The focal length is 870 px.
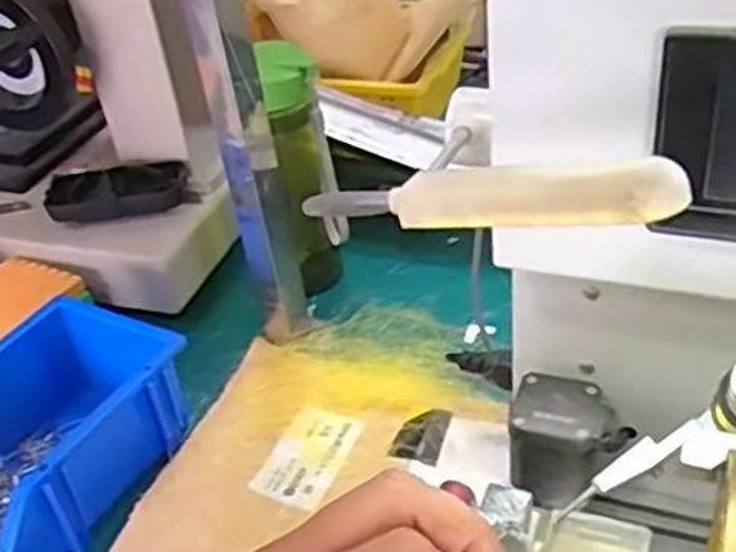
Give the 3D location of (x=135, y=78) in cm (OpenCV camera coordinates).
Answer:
(-21.7, -18.4, 80.6)

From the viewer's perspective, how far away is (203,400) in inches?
25.11

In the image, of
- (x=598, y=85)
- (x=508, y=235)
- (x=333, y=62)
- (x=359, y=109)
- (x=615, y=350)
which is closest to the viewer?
(x=598, y=85)

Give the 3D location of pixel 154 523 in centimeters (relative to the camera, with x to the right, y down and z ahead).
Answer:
(-13.5, 15.6, 55.0)

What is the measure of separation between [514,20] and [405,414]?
0.335 m

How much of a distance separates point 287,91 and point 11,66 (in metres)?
0.230

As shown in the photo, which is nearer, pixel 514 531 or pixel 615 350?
pixel 514 531

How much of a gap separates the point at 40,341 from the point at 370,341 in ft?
0.793

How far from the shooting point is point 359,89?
0.869 metres

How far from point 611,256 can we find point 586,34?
4.01 inches

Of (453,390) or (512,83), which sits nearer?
(512,83)

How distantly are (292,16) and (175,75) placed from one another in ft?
0.473

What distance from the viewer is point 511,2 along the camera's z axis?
0.331 m

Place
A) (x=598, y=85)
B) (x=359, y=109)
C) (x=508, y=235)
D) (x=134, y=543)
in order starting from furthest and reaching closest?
(x=359, y=109) → (x=134, y=543) → (x=508, y=235) → (x=598, y=85)

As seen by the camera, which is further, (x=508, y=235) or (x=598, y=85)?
(x=508, y=235)

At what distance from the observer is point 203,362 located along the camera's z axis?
661 millimetres

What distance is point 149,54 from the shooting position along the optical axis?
771 mm

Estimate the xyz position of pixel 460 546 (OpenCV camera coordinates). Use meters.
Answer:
(0.030, 0.087, 0.280)

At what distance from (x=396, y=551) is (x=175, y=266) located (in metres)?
0.482

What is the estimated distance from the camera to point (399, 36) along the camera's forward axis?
0.980m

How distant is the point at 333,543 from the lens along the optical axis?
10.46 inches

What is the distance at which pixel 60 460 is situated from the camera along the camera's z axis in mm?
503

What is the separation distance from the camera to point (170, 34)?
2.439ft
